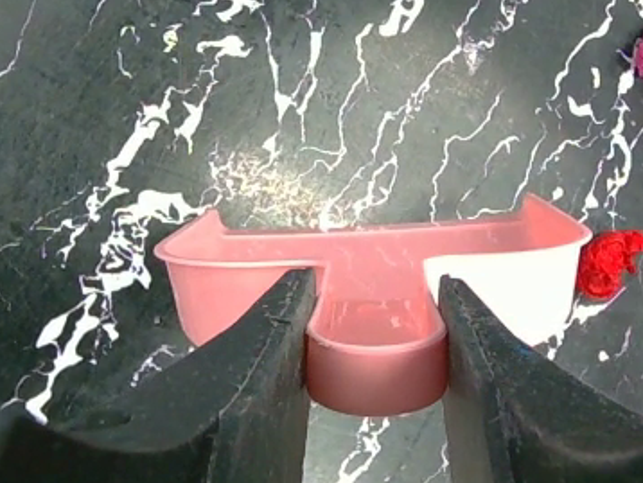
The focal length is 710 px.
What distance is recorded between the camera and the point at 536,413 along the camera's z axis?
0.249 feet

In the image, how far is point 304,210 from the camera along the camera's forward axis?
0.329 metres

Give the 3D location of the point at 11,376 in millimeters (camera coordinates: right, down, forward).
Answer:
(-126, 55, 302)

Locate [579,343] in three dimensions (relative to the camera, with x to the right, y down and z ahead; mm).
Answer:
(136, 54, 363)

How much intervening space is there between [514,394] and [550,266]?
0.113m

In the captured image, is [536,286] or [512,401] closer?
[512,401]

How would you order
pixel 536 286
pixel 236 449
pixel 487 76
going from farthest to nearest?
pixel 487 76 > pixel 536 286 > pixel 236 449

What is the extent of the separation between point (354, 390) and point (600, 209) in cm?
28.7

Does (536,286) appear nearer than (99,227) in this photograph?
Yes

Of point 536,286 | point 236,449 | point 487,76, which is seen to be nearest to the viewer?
point 236,449

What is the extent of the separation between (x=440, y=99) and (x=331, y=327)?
237 mm

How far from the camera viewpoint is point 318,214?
0.330 meters

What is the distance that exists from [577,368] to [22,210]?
10.89 inches

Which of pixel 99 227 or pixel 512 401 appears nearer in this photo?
pixel 512 401

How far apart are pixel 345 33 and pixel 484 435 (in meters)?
0.283

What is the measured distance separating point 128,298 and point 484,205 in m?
0.174

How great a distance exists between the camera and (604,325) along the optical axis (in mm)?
366

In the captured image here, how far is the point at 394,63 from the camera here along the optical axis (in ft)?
1.110

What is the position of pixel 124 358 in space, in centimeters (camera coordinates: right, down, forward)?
(-8.3, 5.0, 31.2)

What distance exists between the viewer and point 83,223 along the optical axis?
1.009 feet

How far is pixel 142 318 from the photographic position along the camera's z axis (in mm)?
313

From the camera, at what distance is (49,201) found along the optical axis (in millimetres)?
304

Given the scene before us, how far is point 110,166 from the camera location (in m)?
0.310
